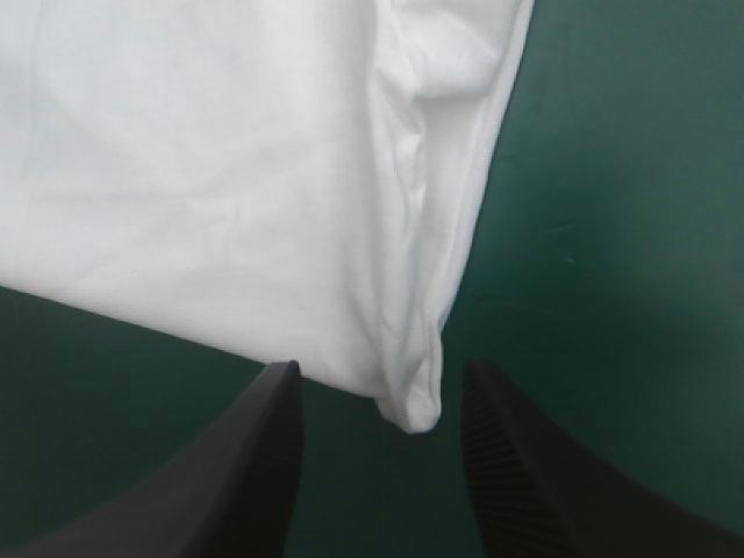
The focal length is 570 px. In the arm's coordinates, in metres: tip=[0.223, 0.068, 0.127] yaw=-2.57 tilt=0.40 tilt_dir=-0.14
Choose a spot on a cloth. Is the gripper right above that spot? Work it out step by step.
Cloth: pixel (244, 177)
Where the gripper would land: (422, 349)
Error right in the image ≈ -0.059 m
Error up in the image ≈ 0.050 m
Image right, in the arm's axes = (cos(yaw), sin(yaw)) = (cos(-2.57), sin(-2.57)) = (-0.841, -0.541)
Image up, in the arm's axes = (-sin(yaw), cos(yaw)) = (0.541, -0.841)
Move = error right × image right + error up × image up = -0.059 × (-0.841, -0.541) + 0.050 × (0.541, -0.841) = (0.077, -0.010) m
New position = tip + move = (0.223, 0.068) + (0.077, -0.010) = (0.300, 0.058) m
Length of the move = √(0.077² + (-0.010)²) = 0.078 m
Lined up (within 0.02 m)? 0.078 ≥ 0.02, so no
